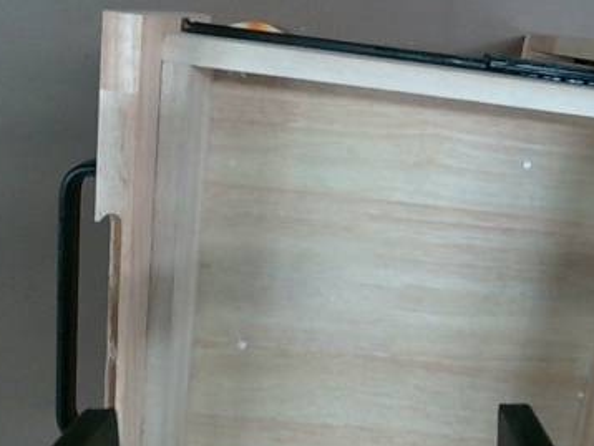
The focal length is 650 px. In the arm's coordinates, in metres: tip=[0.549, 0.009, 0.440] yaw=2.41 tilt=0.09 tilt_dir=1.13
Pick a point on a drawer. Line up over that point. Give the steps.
Drawer: pixel (397, 271)
Spot straight below the gripper: (317, 174)
Error right in the picture ≈ 0.047 m
Error up in the picture ≈ -0.061 m
Picture right, in the arm's axes = (cos(yaw), sin(yaw)) = (cos(2.41), sin(2.41)) = (-0.744, 0.668)
Picture up, in the arm's axes = (-sin(yaw), cos(yaw)) = (-0.668, -0.744)
Move = error right × picture right + error up × picture up = 0.047 × (-0.744, 0.668) + (-0.061) × (-0.668, -0.744) = (0.006, 0.077) m
Target = tip + move = (0.549, 0.009) + (0.006, 0.077) = (0.555, 0.086) m
Distance to move = √(0.006² + 0.077²) = 0.077 m
Lined up before the move (within 0.02 m)? 0.077 ≥ 0.02, so no
